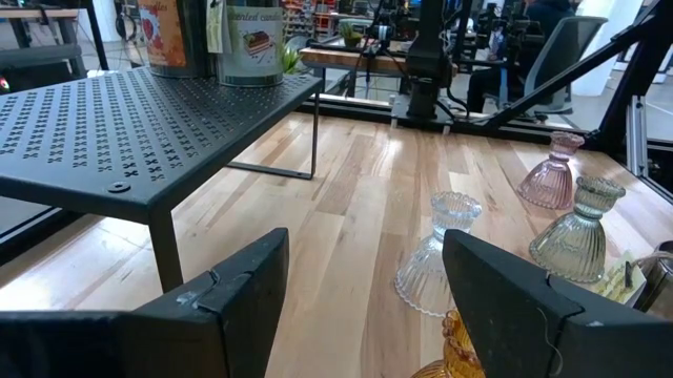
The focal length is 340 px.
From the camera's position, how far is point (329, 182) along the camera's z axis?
49.4 centimetres

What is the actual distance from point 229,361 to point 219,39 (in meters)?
0.353

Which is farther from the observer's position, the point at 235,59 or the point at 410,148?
the point at 410,148

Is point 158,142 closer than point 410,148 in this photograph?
Yes

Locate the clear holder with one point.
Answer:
[436,258]

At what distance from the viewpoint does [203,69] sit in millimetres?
396

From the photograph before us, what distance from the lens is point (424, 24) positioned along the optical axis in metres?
0.622

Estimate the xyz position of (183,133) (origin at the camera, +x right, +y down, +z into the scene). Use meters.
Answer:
(-0.114, -0.042, 0.247)

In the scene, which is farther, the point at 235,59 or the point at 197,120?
the point at 235,59

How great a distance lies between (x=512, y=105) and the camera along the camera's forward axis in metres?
0.743

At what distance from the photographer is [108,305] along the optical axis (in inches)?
10.95

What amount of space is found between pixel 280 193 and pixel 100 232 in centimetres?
20.5

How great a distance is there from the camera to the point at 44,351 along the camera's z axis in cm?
3.5

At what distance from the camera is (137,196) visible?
0.170 metres

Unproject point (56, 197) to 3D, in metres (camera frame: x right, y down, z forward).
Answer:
(-0.145, 0.003, 0.172)

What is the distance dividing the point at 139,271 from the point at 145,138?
145 mm

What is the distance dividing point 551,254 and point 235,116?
34.1 cm

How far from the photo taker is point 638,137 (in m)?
0.623
